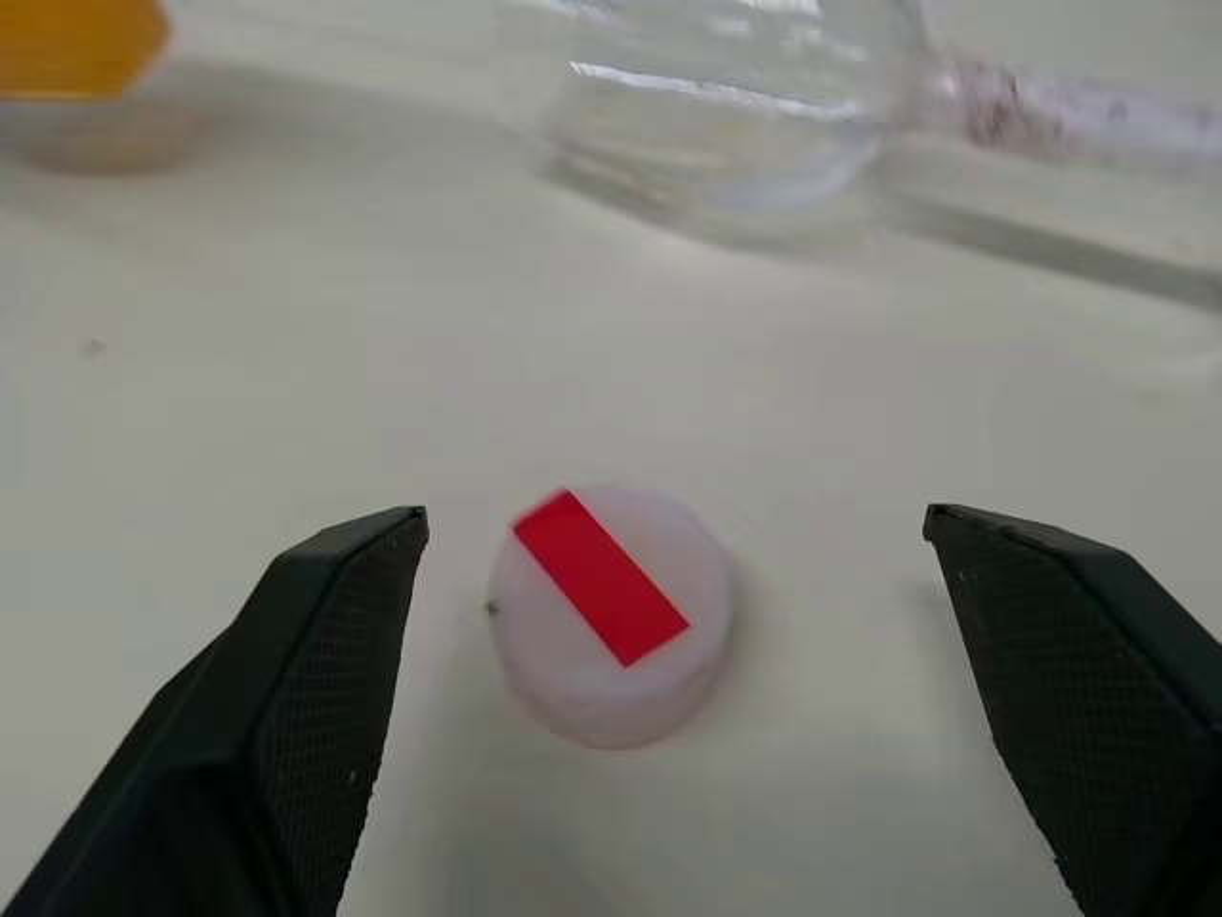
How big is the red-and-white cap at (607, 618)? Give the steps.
Physical span ≈ 3.8 cm
Edges: (590, 745), (626, 488)
Apparent span = √((626 - 590)² + (745 - 488)²) = 260 px
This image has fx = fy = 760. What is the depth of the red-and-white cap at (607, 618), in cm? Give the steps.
Distance from the camera = focal length · physical span / apparent span = 760 · 3.8 / 260 = 11.1 cm
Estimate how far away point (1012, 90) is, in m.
0.21
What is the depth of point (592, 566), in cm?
11.1
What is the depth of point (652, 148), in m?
0.21
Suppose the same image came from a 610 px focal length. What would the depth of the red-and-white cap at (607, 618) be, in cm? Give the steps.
Distance from the camera = focal length · physical span / apparent span = 610 · 3.8 / 260 = 8.9 cm
